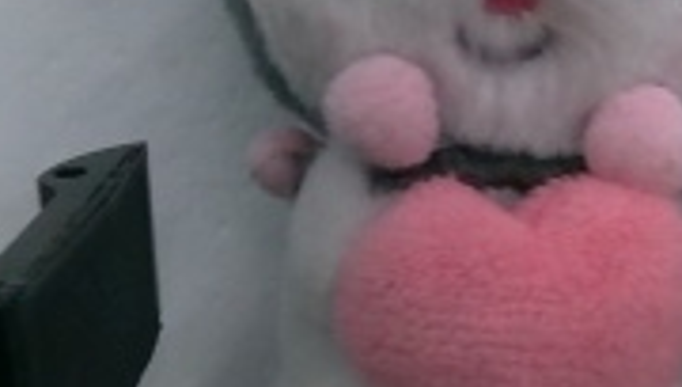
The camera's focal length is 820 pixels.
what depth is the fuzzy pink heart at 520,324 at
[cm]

5.4 cm, roughly.

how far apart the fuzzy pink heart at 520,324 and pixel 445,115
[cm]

Straight line: 1.7 cm.

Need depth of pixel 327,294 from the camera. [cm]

Pixel 327,294 sits about 6.1 cm away.

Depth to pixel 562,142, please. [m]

Depth: 0.061 m.

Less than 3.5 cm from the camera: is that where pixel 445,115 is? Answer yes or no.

no

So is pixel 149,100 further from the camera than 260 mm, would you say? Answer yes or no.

no

